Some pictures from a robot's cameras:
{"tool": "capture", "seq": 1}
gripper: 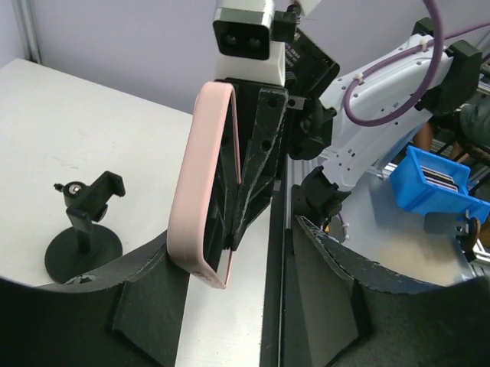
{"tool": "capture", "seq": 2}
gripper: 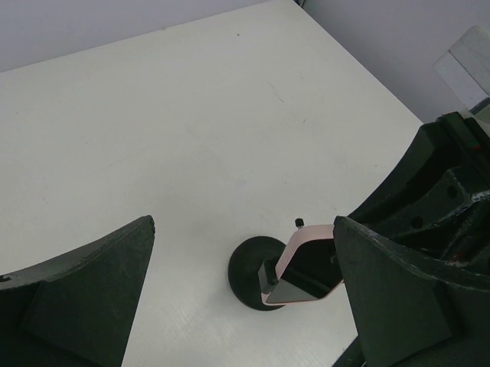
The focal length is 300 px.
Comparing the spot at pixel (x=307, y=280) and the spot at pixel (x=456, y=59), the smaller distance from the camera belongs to the spot at pixel (x=456, y=59).
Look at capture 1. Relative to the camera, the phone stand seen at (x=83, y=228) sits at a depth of 13.4 inches.
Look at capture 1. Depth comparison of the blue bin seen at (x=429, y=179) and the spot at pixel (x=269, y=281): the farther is the blue bin seen at (x=429, y=179).
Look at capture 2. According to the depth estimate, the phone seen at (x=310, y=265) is 10.0 inches from the camera.
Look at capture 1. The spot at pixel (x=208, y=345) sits 18.0 inches from the camera.
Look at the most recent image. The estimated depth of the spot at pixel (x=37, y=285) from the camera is 2.7 inches.
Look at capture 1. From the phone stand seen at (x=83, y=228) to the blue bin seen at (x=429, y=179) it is 33.4 inches.
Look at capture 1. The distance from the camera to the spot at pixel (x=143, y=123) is 28.9 inches.
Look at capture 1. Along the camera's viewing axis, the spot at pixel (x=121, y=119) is 28.2 inches out.
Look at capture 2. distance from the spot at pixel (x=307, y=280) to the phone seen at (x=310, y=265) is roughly 1.2 inches
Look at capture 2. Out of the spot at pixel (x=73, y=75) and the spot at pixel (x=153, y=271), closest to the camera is the spot at pixel (x=153, y=271).
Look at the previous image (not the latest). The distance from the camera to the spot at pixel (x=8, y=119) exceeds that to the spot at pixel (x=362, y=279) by 21.3 inches.
